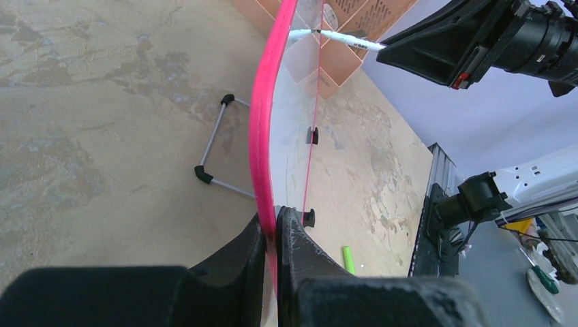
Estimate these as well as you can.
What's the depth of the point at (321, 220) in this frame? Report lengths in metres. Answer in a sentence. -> The point at (321, 220) sits 0.449 m from the camera.
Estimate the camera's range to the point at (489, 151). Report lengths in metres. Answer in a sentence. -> The z-distance from the camera to the point at (489, 151) is 0.843 m.
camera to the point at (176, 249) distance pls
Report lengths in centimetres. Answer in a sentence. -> From the viewpoint of this photo, the point at (176, 249) is 29.8 cm away.
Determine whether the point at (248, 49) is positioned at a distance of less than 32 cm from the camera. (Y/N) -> N
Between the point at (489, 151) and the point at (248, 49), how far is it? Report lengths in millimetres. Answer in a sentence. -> The estimated distance from the point at (489, 151) to the point at (248, 49) is 741 mm.
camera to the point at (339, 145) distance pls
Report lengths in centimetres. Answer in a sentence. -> The z-distance from the camera to the point at (339, 145) is 57.4 cm.
